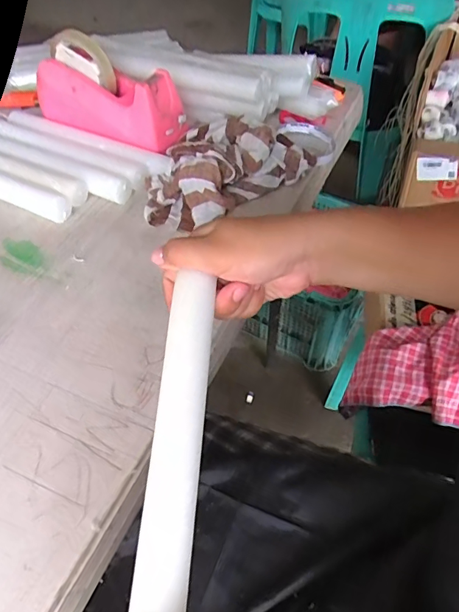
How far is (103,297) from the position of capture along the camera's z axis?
1.403ft

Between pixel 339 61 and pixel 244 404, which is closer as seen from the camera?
pixel 339 61

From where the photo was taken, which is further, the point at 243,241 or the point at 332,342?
the point at 332,342

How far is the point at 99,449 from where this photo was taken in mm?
332

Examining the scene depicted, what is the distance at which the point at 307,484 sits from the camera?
1.512 ft

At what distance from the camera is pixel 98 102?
53.9 cm

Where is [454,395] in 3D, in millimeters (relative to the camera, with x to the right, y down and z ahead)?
(299, 119, 612)

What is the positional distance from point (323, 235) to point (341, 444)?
0.895 metres

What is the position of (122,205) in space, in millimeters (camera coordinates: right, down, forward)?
(-118, -112, 510)

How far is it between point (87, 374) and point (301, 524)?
0.825 feet

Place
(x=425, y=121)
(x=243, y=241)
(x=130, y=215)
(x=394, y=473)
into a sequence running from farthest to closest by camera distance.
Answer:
(x=425, y=121)
(x=130, y=215)
(x=394, y=473)
(x=243, y=241)

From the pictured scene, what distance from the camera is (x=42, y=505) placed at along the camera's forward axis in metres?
0.306

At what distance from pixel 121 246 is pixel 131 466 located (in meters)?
0.231

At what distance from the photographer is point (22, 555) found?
287 millimetres

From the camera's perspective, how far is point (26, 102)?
653 mm

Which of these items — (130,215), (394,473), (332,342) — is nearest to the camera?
(394,473)

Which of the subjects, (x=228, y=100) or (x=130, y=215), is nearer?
(x=130, y=215)

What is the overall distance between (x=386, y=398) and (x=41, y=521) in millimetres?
468

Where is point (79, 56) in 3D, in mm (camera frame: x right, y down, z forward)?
(-174, -289, 535)

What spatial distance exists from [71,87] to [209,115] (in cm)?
17.7

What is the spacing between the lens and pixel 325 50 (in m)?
1.160

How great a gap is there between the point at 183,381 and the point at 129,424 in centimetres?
8.9

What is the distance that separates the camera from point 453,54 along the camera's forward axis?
108.5 cm
